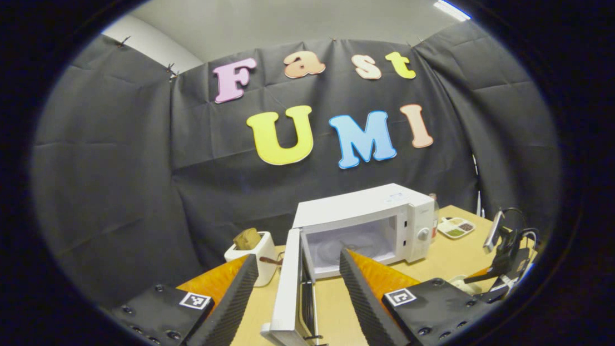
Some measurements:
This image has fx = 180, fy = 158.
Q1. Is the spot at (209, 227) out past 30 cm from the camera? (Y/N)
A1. Y

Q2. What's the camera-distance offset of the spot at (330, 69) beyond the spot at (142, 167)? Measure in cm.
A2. roughly 37.4 cm

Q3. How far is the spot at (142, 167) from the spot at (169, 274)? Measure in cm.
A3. roughly 60.1 cm

